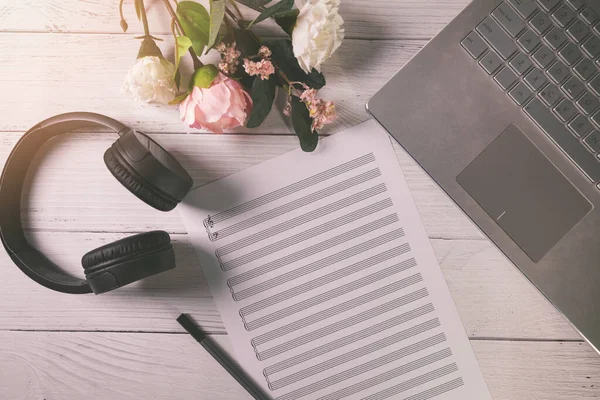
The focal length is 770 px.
the headphone ear cup at x=128, y=260 len: 7.8cm
the laptop key at x=497, y=37 len: 3.6cm
the laptop touchpad est. width: 9.9cm
true width of the pink rose at x=216, y=106: 6.1cm
viewer distance to the pink rose at x=216, y=106: 66.0cm
